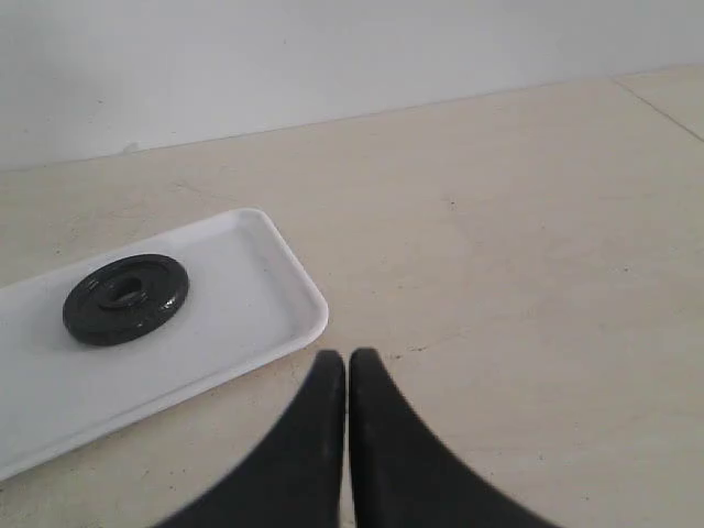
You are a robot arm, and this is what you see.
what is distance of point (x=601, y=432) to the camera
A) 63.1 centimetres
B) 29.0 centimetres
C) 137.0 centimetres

B

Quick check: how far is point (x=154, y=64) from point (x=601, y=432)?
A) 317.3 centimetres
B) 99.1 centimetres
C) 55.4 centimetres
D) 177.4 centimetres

C

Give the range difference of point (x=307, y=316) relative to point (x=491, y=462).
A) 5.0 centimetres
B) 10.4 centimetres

B

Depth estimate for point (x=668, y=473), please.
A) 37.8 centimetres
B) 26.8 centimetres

B

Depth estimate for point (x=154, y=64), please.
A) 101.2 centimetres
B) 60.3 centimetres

B

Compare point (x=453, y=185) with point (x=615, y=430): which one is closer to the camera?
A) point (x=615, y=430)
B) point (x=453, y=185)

A

